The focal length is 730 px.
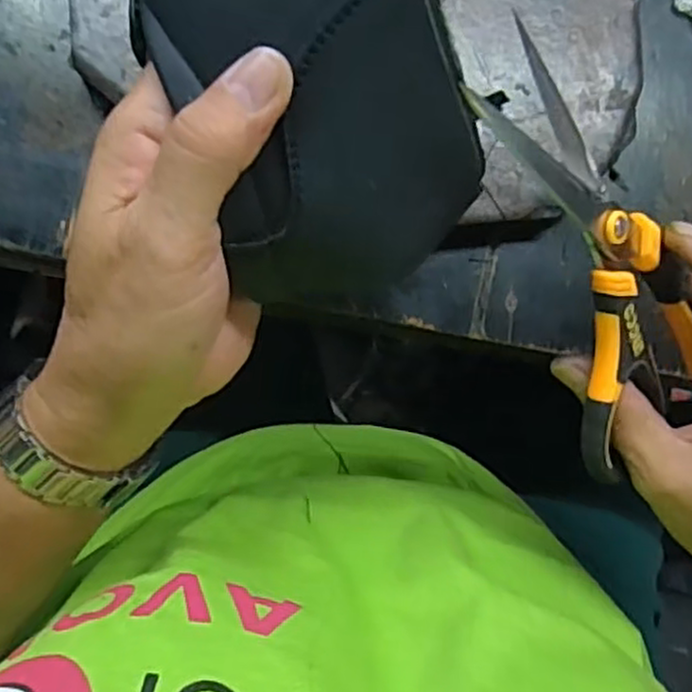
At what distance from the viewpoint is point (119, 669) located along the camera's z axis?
0.211m

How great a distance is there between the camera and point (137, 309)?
0.202 metres

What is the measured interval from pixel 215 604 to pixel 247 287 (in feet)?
0.338

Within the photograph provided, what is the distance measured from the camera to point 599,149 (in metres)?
0.358

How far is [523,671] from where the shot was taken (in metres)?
0.237

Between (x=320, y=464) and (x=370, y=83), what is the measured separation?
236 millimetres

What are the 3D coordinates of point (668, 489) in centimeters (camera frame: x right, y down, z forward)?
(12.2, 5.4, 27.8)

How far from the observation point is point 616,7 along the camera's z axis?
0.362 meters

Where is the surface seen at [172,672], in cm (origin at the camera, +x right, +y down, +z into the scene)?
(-5.0, 9.3, 21.1)

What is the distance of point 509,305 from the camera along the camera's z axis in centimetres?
37.0

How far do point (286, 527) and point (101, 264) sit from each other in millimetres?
150

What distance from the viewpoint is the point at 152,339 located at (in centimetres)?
20.4

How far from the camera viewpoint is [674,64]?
0.383 meters

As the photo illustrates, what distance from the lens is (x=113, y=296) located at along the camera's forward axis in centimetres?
20.2

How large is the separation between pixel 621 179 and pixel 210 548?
27.3 cm

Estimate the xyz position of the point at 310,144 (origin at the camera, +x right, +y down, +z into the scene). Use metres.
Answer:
(-0.010, -0.056, 0.202)
